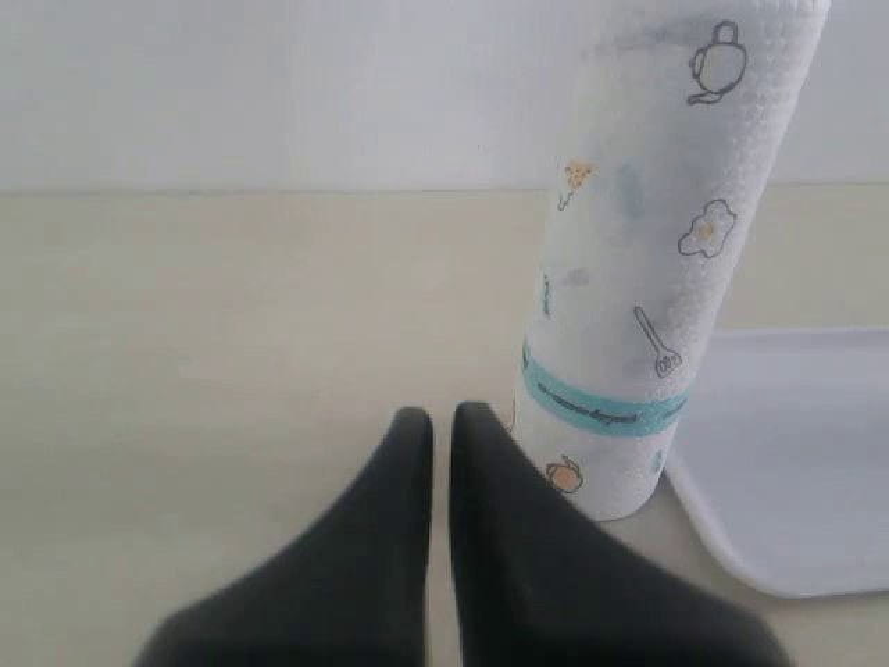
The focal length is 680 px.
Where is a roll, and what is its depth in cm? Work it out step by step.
Position in the image: (653, 266)
Edges: (554, 202), (734, 268)
Span in pixels = √((734 - 554)² + (268 - 202)²) = 192 px
Real span ≈ 7.5 cm
Depth = focal length × real span / span in pixels = 680 × 7.5 / 192 = 26.6 cm
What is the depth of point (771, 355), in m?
0.467
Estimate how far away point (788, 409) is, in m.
0.421
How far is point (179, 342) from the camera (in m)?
0.459
